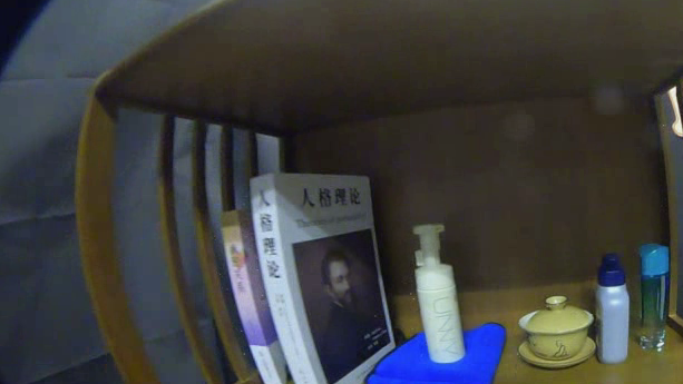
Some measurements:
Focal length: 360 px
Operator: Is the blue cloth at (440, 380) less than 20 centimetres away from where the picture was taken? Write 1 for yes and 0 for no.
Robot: 0
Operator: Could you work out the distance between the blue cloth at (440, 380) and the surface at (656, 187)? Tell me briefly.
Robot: Around 40.1 centimetres.
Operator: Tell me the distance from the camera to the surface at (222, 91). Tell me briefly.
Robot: 35.4 centimetres from the camera.
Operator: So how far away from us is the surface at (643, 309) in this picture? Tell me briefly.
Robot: That's 27.8 centimetres.
